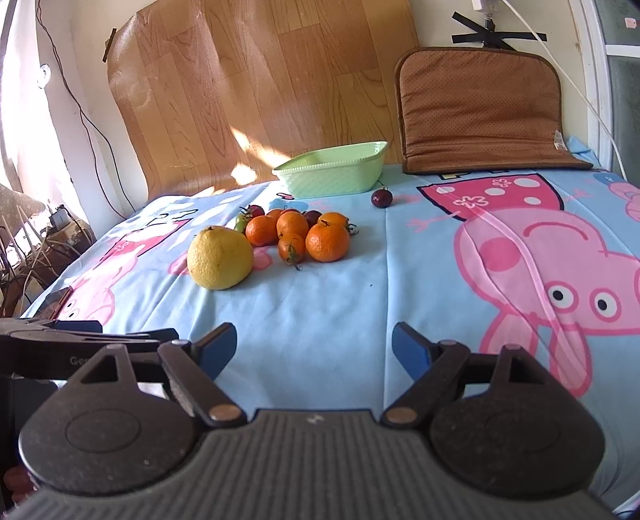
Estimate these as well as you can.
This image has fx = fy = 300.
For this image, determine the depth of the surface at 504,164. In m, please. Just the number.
0.382
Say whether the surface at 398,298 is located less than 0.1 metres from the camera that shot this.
nope
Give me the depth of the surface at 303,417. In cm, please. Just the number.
5.6
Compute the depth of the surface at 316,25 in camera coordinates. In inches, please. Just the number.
17.4
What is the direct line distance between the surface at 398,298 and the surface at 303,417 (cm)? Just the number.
17.2
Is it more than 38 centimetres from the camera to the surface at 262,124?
yep
